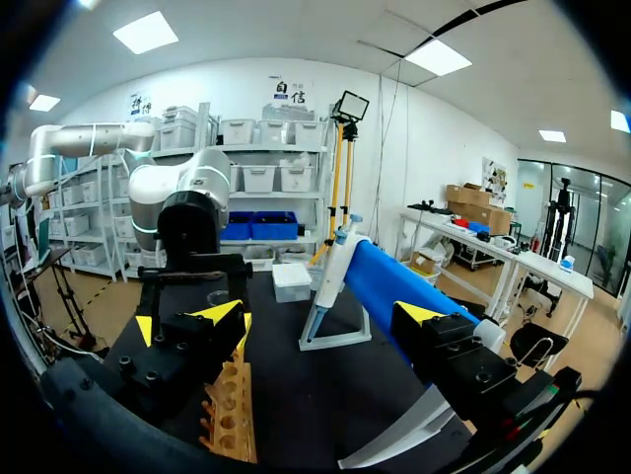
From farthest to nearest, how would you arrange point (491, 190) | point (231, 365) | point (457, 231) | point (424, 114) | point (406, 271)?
1. point (491, 190)
2. point (424, 114)
3. point (457, 231)
4. point (231, 365)
5. point (406, 271)

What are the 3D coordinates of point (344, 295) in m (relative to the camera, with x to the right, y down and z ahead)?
(0.076, 0.199, 0.614)

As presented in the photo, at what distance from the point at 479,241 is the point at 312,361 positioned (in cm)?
167.7

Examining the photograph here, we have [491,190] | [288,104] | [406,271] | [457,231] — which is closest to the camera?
[406,271]

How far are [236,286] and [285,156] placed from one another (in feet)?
6.750

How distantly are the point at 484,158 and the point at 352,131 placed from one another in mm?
3211

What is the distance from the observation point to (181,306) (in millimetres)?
474

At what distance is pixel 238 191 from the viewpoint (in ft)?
5.708

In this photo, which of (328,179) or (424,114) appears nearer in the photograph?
(328,179)

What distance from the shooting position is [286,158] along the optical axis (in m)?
2.083

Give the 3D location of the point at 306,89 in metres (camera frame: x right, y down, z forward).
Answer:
(-0.163, -1.670, 2.052)

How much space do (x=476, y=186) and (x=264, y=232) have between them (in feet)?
11.773

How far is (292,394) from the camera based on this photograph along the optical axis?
281mm

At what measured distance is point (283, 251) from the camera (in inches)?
88.46

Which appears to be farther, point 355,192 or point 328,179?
point 355,192

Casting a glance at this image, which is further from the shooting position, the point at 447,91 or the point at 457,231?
the point at 447,91

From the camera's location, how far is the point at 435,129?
2583mm

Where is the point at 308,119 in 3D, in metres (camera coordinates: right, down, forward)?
(-0.135, -1.264, 2.142)

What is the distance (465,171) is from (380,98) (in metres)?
2.030

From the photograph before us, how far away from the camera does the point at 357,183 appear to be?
8.200ft

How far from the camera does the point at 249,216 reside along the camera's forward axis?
84.10 inches

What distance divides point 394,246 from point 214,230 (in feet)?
9.655

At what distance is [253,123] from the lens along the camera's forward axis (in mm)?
1613
